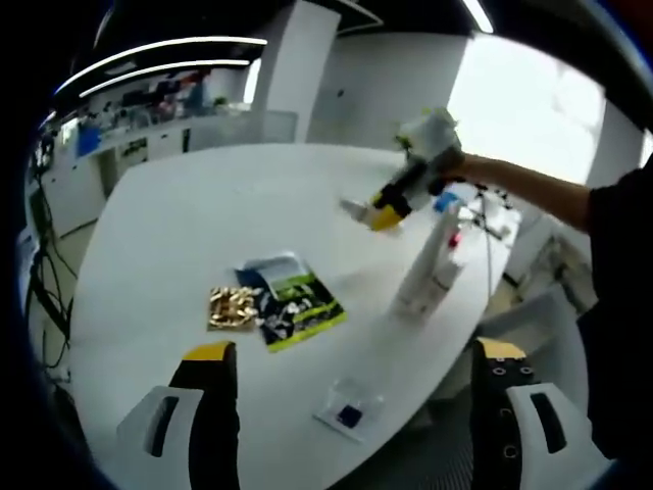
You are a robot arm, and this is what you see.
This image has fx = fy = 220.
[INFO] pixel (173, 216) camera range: 361 millimeters
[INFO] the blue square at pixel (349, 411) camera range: 184 millimeters
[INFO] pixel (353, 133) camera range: 2758 millimeters
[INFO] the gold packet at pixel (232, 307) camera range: 250 millimeters
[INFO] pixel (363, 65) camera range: 2164 millimeters
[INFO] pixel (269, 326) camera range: 248 millimeters
